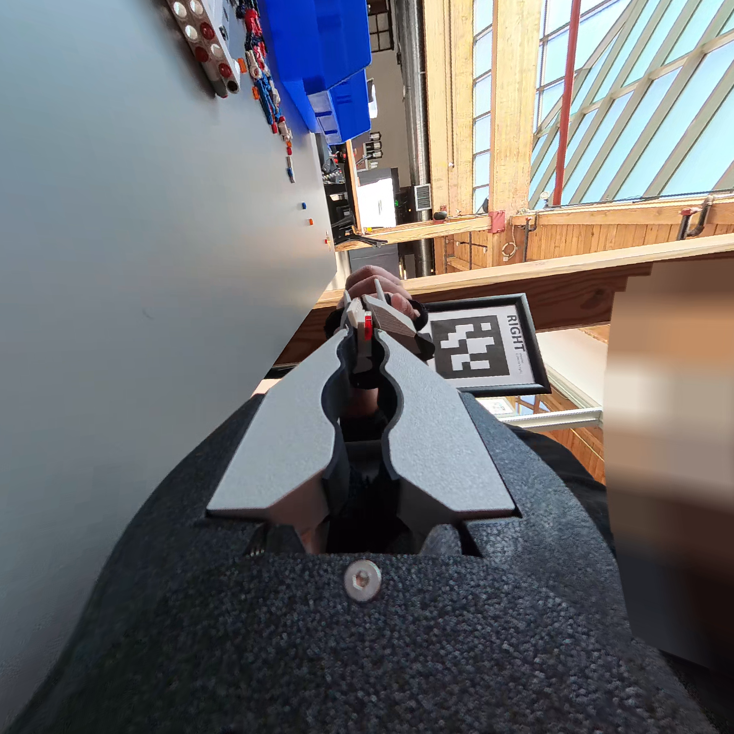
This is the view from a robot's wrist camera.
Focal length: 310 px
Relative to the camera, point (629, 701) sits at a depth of 39 mm.
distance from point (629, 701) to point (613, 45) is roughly 7942 mm
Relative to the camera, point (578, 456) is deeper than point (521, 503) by 3869 mm.
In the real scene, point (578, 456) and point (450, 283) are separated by 4211 mm, point to point.
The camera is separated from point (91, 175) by 89 mm.
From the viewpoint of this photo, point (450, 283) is 822 mm away.
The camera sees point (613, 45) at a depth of 4813 mm.
